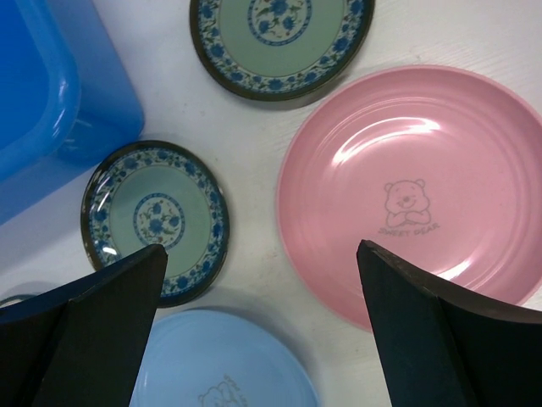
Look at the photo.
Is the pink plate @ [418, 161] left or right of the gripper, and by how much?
Right 11.9 centimetres
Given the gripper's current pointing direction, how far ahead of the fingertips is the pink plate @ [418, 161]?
~11.1 centimetres
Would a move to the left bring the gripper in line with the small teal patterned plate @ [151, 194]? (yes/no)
Yes
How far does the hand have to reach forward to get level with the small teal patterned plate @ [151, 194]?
~12.6 centimetres
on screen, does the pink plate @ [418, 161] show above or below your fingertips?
Above
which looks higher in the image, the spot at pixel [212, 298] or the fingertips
The fingertips
